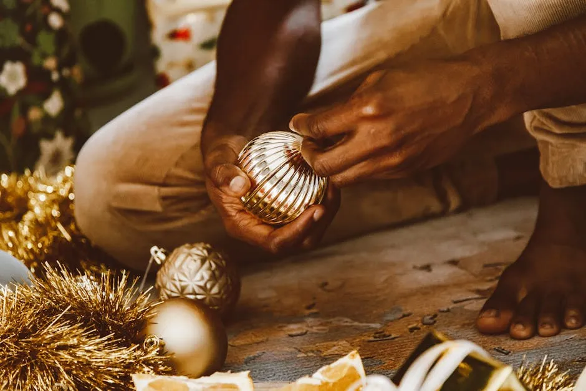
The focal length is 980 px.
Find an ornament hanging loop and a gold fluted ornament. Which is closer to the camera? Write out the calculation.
Ornament hanging loop: at (156, 258), depth ≈ 93.3 cm
Gold fluted ornament: at (279, 178), depth ≈ 81.1 cm
Depths: 81.1 < 93.3
Answer: gold fluted ornament
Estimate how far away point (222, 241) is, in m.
1.139
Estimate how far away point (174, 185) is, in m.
1.116
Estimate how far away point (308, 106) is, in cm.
108.2
